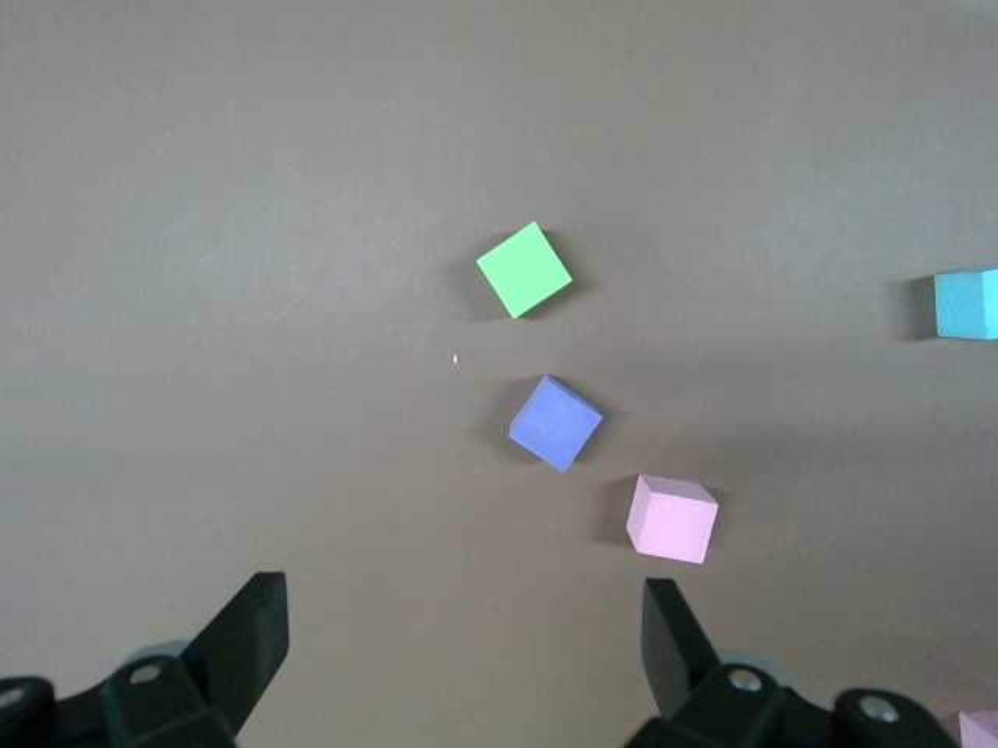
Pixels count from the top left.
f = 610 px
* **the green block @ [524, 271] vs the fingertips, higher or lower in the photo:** Higher.
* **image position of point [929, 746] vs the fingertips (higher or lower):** Lower.
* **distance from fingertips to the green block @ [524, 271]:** 0.394 metres.
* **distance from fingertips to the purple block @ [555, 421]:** 0.381 metres.
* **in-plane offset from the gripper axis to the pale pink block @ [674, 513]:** Right: 0.163 metres and down: 0.090 metres.
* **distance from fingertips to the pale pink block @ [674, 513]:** 0.416 metres.
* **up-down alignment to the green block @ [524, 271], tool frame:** Up: 0.124 metres.
